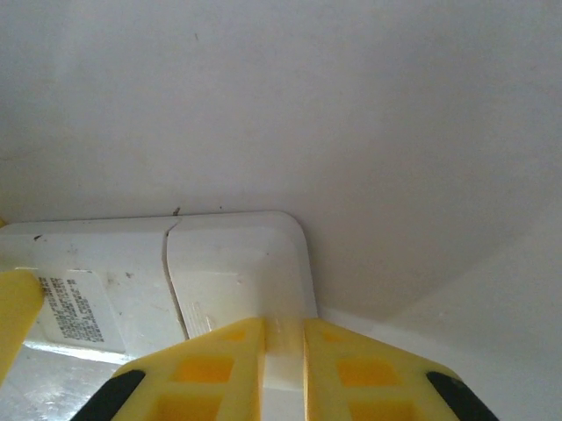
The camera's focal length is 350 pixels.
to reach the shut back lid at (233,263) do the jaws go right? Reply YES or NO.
NO

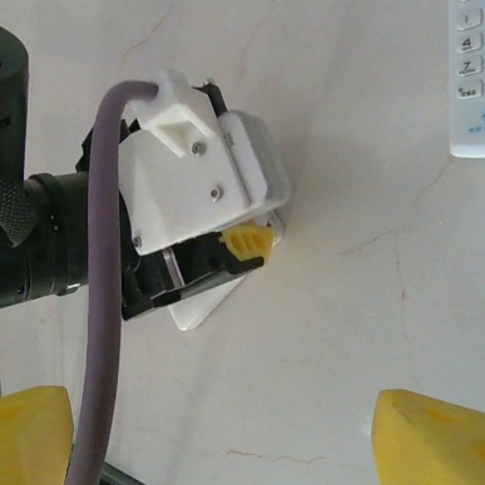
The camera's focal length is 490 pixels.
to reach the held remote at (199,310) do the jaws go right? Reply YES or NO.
NO

